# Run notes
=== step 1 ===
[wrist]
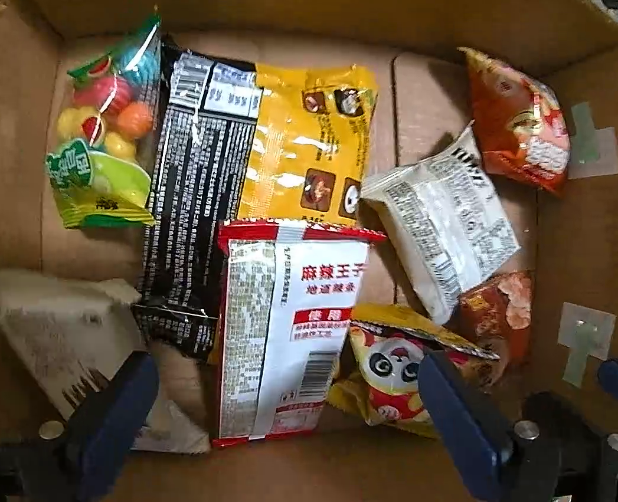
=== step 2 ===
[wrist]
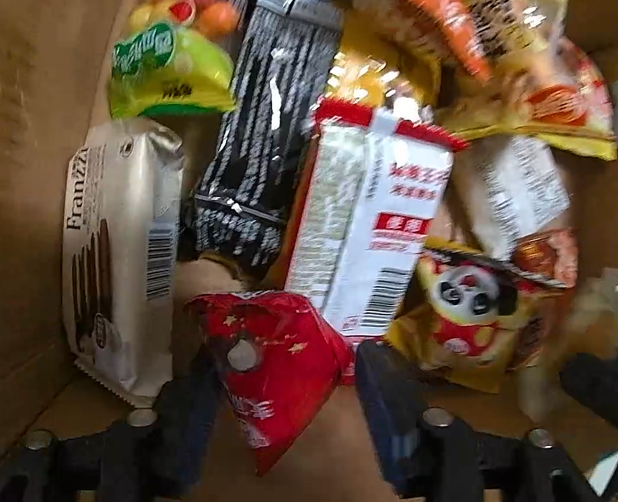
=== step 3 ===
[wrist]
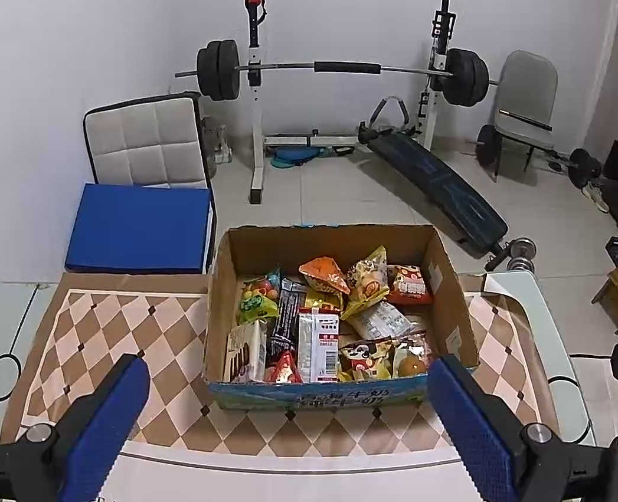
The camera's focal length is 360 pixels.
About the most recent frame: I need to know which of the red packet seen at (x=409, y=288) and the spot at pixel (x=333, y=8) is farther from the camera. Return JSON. {"result": "spot at pixel (x=333, y=8)"}
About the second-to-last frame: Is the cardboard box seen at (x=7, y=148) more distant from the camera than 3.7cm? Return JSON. {"result": true}
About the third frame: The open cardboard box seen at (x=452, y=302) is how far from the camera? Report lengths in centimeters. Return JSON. {"result_cm": 48.2}
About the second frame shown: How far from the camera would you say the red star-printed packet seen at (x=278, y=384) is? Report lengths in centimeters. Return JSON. {"result_cm": 9.7}
